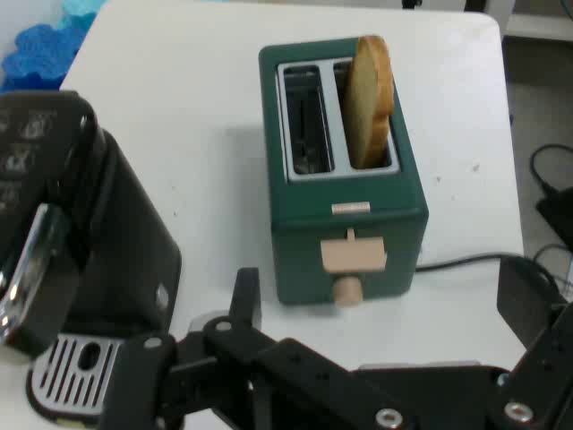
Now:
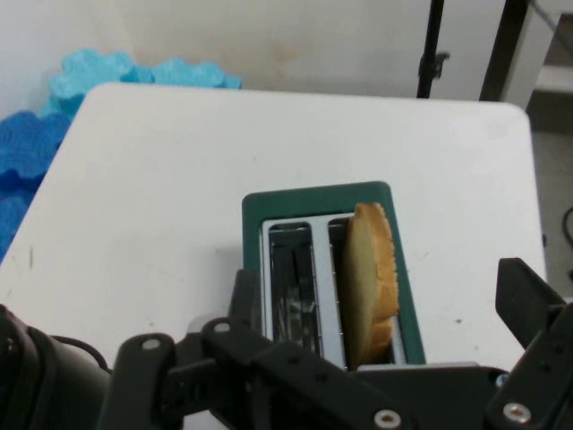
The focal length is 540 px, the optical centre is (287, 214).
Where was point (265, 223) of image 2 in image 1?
[280, 66]
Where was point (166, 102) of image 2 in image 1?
[176, 14]
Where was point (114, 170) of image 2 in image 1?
[130, 68]
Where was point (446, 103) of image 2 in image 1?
[428, 12]
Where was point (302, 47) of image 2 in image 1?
out of view
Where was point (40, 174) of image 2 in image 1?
[61, 75]
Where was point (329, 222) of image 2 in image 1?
[334, 66]
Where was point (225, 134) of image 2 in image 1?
[230, 39]
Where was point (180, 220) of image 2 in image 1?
[193, 107]
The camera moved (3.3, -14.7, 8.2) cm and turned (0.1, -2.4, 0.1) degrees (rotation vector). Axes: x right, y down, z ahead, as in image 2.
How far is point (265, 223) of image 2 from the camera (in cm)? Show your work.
In image 1: (280, 66)
Lens distortion: small
Corrected for the turn = (280, 66) rotated by (-0.1, 2.4, -0.1) degrees = (302, 67)
Parallax in y = 67 - 223 = -156 px
Pixels from centre = 67 - 214 = -147 px
Depth = (focal length × move down - pixels from centre × move ahead) / parallax = (540 × (-14.7) - (-147) × 8.2) / (-156) = (-7938 - (-1205.4)) / (-156) = -6732.6 / (-156) = 43.2 cm
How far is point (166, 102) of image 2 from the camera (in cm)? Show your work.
In image 1: (176, 14)
Lens distortion: small
Corrected for the turn = (176, 14) rotated by (-0.1, 2.4, -0.1) degrees = (199, 17)
Parallax in y = 17 - 102 = -85 px
Pixels from centre = 17 - 214 = -197 px
Depth = (focal length × move down - pixels from centre × move ahead) / parallax = (540 × (-14.7) - (-197) × 8.2) / (-85) = (-7938 - (-1615.4)) / (-85) = -6322.6 / (-85) = 74.4 cm
